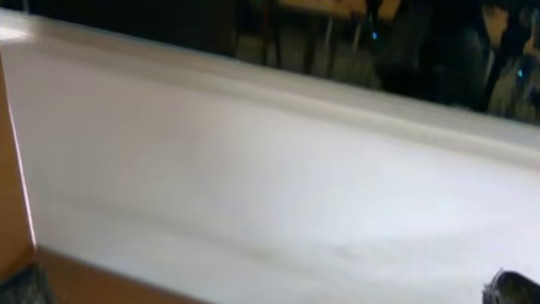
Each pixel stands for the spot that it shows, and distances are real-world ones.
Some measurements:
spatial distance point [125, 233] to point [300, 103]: 37.5 centimeters.
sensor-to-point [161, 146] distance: 65.5 centimeters.
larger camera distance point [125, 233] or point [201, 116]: Point [125, 233].
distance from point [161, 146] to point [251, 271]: 22.7 centimeters.
